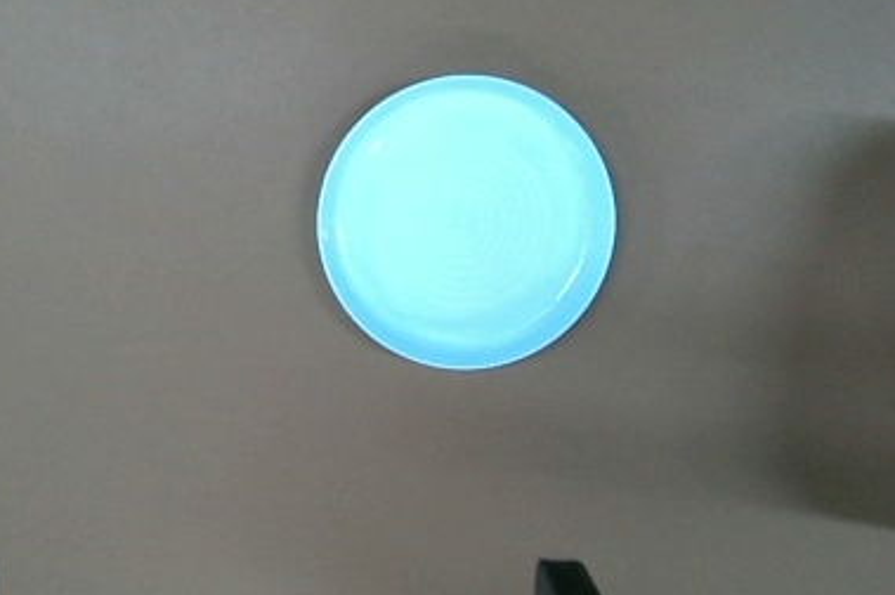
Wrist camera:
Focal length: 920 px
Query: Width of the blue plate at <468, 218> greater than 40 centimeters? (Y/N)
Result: N
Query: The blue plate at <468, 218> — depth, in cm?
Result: 58.7
